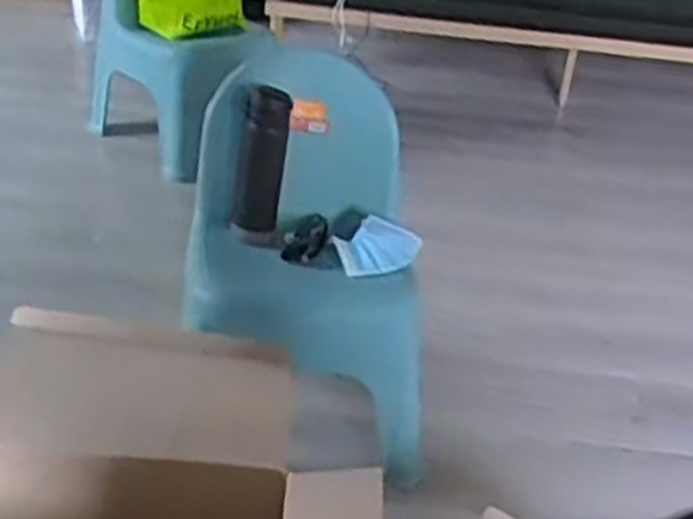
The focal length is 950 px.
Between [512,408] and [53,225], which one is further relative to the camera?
[53,225]

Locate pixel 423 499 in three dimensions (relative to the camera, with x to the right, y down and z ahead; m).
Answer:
(0.120, 0.375, 1.480)

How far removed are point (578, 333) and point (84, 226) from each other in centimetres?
111.4

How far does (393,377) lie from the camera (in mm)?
1474

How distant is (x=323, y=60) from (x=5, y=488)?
960 mm

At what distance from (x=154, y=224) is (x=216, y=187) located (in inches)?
29.28

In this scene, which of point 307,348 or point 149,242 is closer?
point 307,348

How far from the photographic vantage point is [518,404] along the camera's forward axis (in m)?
1.722

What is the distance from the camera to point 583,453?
1.652 m

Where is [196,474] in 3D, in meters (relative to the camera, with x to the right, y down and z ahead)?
(-0.114, 0.164, 0.726)

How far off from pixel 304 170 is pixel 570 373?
673 mm

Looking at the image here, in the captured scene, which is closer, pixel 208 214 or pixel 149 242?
pixel 208 214

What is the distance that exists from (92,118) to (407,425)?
1.576 metres

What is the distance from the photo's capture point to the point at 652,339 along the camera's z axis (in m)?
2.019

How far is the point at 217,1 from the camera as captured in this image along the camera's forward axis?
2.333 meters

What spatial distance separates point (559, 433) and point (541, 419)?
4.0cm

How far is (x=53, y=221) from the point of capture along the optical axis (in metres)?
2.155

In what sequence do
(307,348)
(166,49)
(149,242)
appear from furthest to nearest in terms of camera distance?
1. (166,49)
2. (149,242)
3. (307,348)

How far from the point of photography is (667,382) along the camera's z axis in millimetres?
1855

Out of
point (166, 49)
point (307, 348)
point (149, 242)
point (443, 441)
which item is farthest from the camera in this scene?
point (166, 49)

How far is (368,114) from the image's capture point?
1536 mm

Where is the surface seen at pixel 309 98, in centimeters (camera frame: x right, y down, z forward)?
(-6.0, -25.9, 152.3)

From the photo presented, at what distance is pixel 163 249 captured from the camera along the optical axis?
82.76 inches
